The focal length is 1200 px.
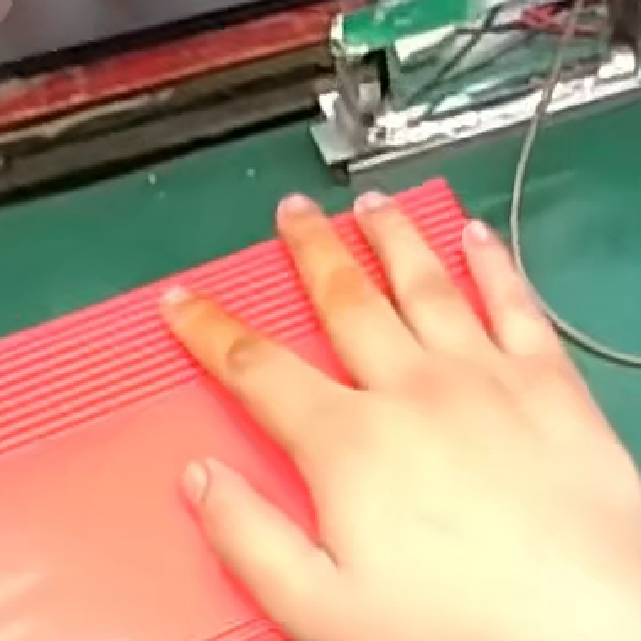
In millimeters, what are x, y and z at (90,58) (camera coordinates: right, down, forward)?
(-89, -102, 481)

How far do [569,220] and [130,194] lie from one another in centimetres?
18.3

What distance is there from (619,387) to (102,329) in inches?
7.28

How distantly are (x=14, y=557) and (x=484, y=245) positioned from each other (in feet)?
0.558

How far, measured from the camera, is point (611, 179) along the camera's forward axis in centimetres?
49.5

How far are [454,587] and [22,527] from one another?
0.133m

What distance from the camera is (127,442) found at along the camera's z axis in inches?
14.54

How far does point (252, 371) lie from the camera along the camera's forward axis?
349mm

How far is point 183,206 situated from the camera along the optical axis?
1.680 feet

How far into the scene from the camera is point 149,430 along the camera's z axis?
0.370 metres

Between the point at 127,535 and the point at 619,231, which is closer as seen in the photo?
the point at 127,535

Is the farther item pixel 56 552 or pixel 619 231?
pixel 619 231

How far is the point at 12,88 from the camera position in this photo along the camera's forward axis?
18.71 inches

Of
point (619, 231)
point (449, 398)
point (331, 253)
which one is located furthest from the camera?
point (619, 231)

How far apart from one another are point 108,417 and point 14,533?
43mm

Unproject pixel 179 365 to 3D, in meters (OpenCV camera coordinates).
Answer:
(-0.043, 0.014, 0.380)

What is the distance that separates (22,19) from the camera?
0.449m

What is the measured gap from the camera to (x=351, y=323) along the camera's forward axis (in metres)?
0.365

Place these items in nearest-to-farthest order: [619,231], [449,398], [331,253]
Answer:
[449,398], [331,253], [619,231]

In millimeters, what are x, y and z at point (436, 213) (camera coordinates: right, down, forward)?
(39, -36, 405)

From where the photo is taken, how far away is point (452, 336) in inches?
14.11

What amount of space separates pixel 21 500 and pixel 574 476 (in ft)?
0.534
